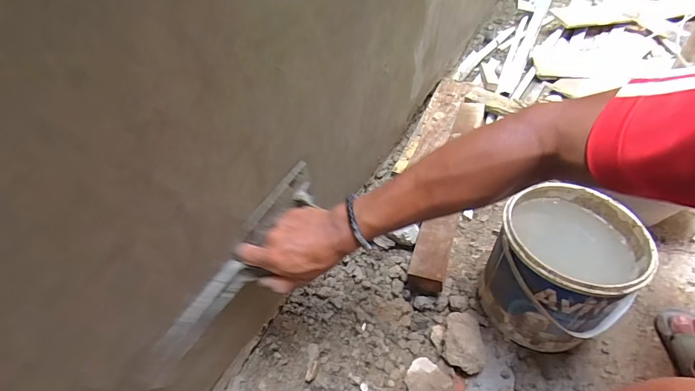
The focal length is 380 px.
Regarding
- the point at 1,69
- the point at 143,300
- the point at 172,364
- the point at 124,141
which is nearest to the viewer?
the point at 1,69

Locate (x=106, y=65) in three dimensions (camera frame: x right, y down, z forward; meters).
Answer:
(-0.148, -0.080, 0.232)

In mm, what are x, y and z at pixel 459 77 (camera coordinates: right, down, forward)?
(300, -318, 1012)

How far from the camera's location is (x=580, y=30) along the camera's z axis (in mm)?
1093

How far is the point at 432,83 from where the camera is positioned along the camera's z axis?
94.8 cm

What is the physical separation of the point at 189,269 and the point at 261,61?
8.57 inches

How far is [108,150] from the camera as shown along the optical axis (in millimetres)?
256

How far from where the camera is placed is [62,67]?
0.212m

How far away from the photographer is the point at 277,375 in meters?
0.566

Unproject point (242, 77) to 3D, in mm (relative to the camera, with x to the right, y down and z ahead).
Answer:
(-97, -109, 347)

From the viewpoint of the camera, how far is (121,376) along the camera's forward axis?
347 mm

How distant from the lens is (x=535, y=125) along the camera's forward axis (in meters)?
0.340

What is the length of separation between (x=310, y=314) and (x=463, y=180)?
0.372 m

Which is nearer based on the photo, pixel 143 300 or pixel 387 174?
pixel 143 300

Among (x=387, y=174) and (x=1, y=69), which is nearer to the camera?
(x=1, y=69)

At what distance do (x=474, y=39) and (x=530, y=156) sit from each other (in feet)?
3.158

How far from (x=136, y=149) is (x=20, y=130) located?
0.073 meters

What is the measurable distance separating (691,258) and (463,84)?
0.591 metres

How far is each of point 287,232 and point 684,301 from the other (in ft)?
2.166

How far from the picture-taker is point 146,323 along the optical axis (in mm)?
355

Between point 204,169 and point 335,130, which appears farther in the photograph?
point 335,130

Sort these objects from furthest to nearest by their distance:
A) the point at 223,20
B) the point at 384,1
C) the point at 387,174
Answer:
the point at 387,174 > the point at 384,1 > the point at 223,20

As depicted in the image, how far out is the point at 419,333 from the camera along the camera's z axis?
600 mm
